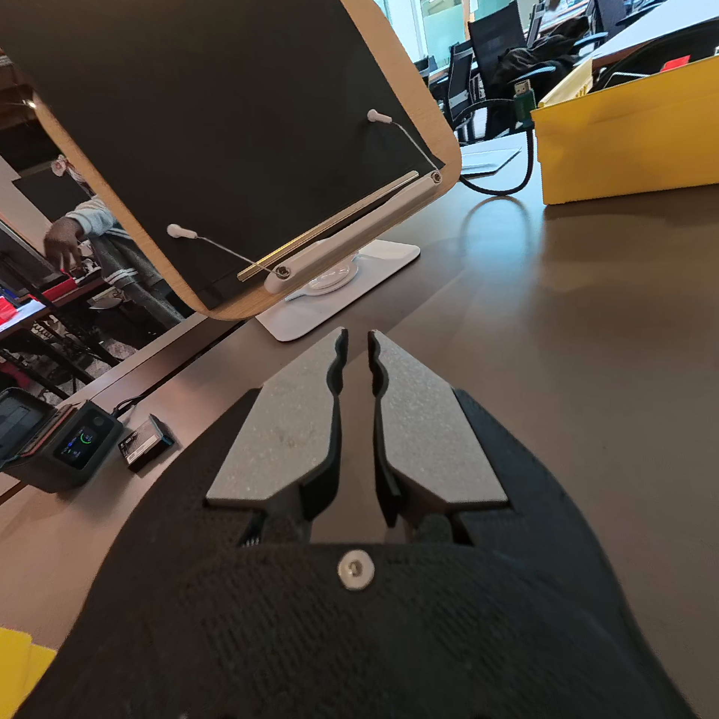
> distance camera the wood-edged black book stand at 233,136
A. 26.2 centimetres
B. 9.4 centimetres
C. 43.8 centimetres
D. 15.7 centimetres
A. 26.2 centimetres
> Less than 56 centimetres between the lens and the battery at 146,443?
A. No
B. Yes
B. Yes
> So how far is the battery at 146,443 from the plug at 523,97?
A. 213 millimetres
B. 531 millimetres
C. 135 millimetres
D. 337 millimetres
B. 531 millimetres
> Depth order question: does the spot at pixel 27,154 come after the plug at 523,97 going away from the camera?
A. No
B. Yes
B. Yes
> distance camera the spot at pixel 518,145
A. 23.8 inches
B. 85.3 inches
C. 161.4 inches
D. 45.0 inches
A. 23.8 inches
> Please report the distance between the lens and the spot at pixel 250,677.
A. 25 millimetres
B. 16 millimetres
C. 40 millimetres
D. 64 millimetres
C. 40 millimetres
